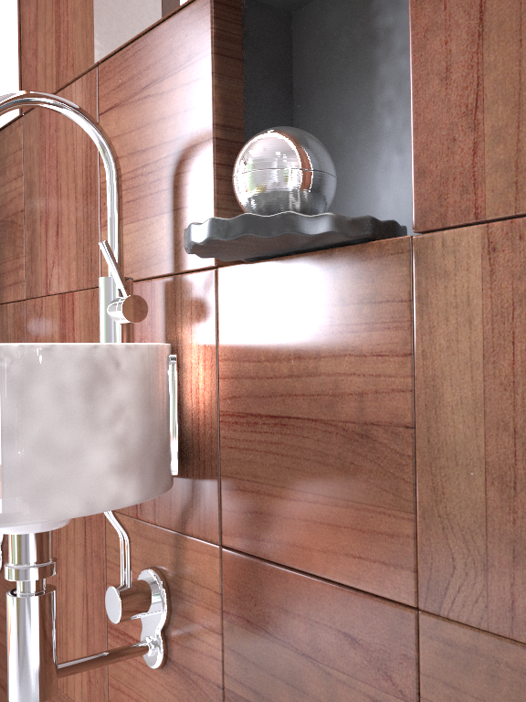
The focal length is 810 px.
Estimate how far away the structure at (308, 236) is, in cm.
81.2
